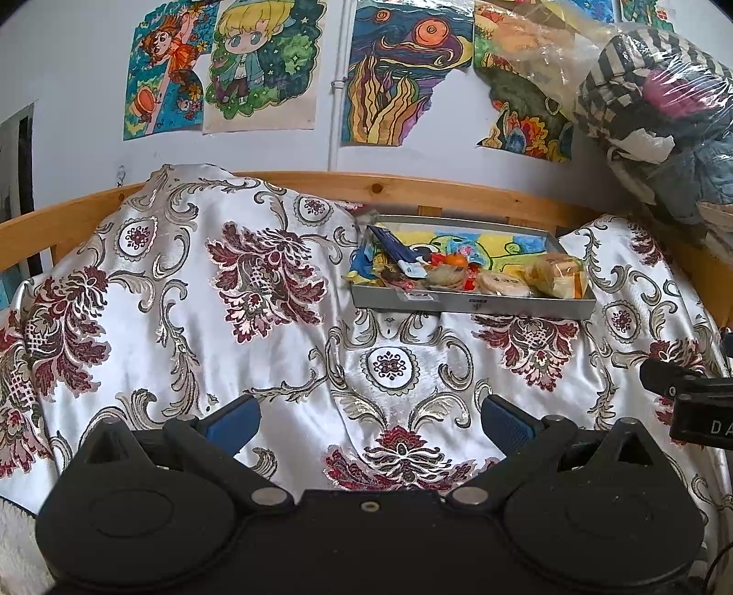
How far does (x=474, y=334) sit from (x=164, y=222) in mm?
414

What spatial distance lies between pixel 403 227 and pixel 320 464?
495 mm

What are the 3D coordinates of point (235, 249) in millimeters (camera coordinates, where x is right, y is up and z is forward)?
(-157, 77, 375)

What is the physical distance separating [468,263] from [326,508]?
0.468 metres

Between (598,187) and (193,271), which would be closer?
(193,271)

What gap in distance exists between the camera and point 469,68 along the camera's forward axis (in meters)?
0.562

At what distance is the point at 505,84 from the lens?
1.869 ft

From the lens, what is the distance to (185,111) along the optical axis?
0.589 m

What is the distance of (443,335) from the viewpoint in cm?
40.2

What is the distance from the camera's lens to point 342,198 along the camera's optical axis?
0.623 metres

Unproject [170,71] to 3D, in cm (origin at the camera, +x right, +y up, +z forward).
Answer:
(-46.5, 56.8, 54.2)

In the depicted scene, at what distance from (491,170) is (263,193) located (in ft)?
1.566

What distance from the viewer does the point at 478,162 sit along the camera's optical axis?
0.652 meters

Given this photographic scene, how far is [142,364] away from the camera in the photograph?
0.897 ft

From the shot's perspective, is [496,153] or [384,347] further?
[496,153]

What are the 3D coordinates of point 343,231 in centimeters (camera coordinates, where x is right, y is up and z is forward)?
(-4.1, 12.9, 52.0)

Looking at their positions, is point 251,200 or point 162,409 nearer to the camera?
point 162,409

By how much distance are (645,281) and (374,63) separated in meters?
0.646

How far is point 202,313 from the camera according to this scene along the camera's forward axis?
337 millimetres

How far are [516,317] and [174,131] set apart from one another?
0.791 meters

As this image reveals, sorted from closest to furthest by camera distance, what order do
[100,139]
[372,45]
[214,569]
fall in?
[214,569]
[372,45]
[100,139]

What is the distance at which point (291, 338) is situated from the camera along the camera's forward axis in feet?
1.147

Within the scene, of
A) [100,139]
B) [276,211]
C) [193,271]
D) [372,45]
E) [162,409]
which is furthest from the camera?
[100,139]
